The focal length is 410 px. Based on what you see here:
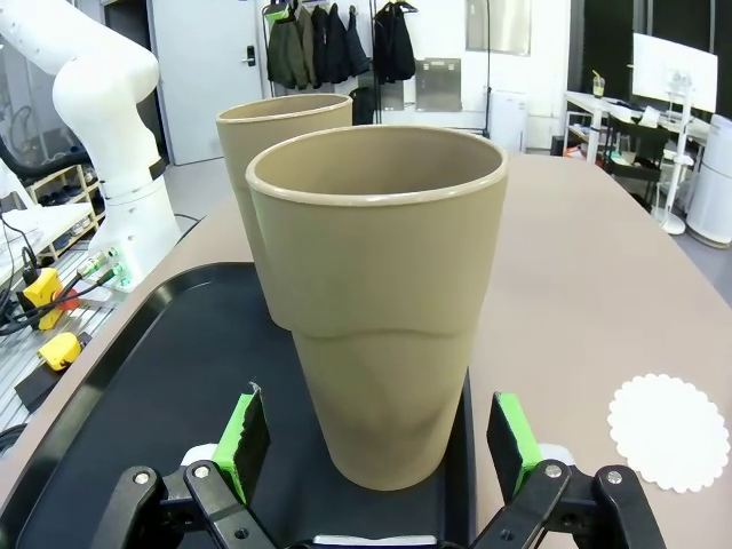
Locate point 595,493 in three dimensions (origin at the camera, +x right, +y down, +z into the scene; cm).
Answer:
(5.6, 5.0, 8.2)

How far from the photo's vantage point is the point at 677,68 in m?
1.791

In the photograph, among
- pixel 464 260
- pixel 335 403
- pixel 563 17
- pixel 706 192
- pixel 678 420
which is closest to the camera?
pixel 464 260

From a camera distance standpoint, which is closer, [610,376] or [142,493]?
[142,493]

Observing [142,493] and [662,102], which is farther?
[662,102]

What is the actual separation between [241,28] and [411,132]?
4.069 m

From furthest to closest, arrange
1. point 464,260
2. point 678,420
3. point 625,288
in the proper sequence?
point 625,288
point 678,420
point 464,260

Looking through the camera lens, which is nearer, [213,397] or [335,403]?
[335,403]

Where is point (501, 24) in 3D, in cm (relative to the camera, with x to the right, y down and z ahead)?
(120.2, -237.2, 304.8)

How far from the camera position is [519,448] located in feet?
0.329

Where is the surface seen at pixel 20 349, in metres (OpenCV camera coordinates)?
(-0.573, 0.100, 0.504)

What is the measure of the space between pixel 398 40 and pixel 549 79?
146.6 centimetres

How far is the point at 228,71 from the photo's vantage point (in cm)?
345.9

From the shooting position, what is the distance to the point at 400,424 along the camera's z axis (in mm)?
156

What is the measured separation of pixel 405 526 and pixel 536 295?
22.4 cm

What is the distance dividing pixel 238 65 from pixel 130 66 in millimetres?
3583

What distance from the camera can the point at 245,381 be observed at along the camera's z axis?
10.40 inches

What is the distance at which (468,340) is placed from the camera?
146 mm

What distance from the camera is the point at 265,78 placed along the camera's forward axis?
3498 millimetres

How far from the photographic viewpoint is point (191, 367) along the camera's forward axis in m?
0.275

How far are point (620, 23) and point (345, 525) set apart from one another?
14.824 feet

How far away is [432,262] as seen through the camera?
0.109 metres

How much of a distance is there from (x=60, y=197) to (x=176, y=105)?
5.830 feet
